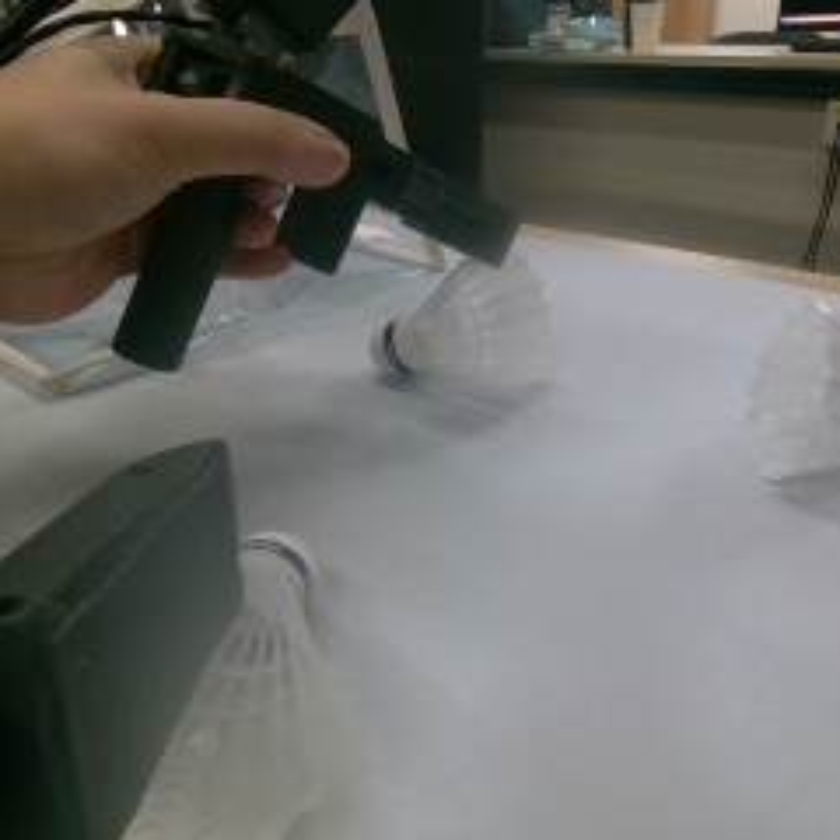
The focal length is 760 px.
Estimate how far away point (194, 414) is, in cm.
31.9
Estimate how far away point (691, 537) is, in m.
0.240
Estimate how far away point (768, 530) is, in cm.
24.3
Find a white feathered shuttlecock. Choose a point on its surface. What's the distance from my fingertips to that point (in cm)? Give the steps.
Where the fingertips would meet: pixel (573, 477), depth ~ 11.2 cm
White feathered shuttlecock: pixel (474, 334), depth ~ 31.4 cm
Forward = object depth - fingertip depth = 31.4 - 11.2 = 20.2 cm
Right of the fingertips ~ -2.5 cm
Down from the fingertips ~ -4.4 cm
Straight-line distance = sqrt(forward**2 + right**2 + down**2) = sqrt(20.2**2 + (-2.5)**2 + (-4.4)**2) = 20.8 cm
